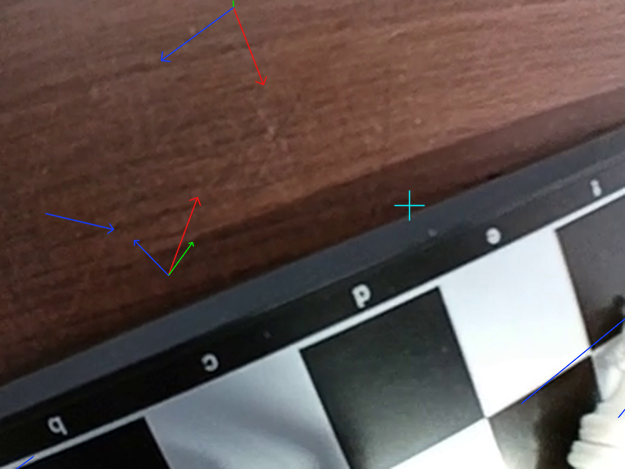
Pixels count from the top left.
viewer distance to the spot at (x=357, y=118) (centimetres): 12.7
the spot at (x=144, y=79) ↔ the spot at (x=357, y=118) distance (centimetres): 4.9
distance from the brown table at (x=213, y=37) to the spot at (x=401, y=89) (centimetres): 4.5
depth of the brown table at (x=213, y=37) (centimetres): 12.0
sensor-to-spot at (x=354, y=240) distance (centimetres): 11.0
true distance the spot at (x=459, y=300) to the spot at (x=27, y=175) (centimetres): 9.5
